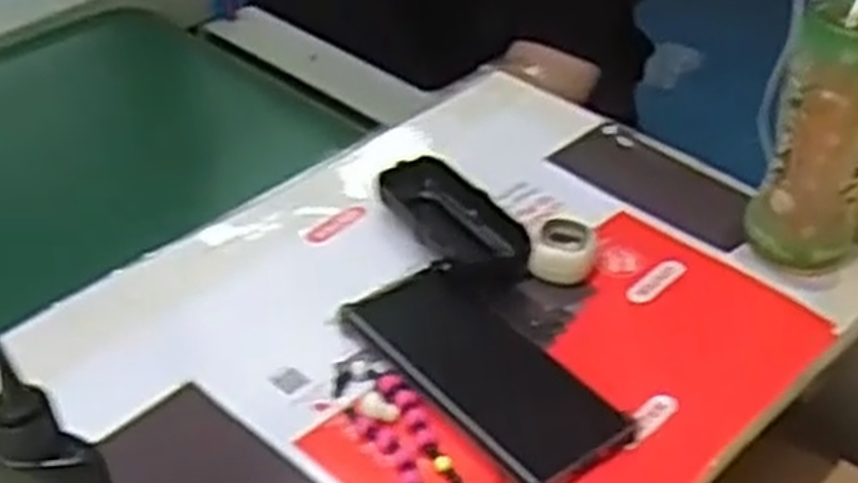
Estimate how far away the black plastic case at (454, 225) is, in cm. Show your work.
Endpoints: (392, 166), (519, 276)
Actual size ≈ 10.3 cm
Size in the image = √((519 - 392)² + (276 - 166)²) = 168 px
Focal length ≈ 1120 px
Distance from the camera = focal length · actual size / size in the image = 1120 · 10.3 / 168 = 68.7 cm
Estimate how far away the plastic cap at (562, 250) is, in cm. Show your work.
Endpoints: (562, 215), (562, 286)
Actual size ≈ 4.2 cm
Size in the image = 286 - 215 = 71 px
Distance from the camera = focal length · actual size / size in the image = 1120 · 4.2 / 71 = 66.3 cm
